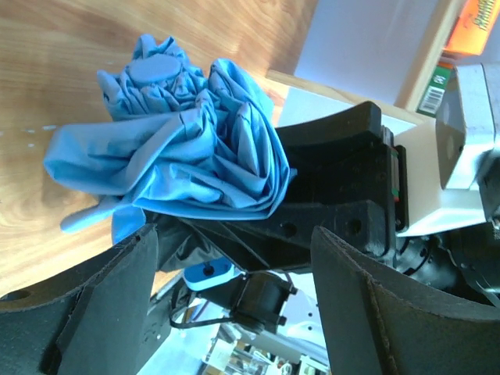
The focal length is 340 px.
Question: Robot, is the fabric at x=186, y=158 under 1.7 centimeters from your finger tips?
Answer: No.

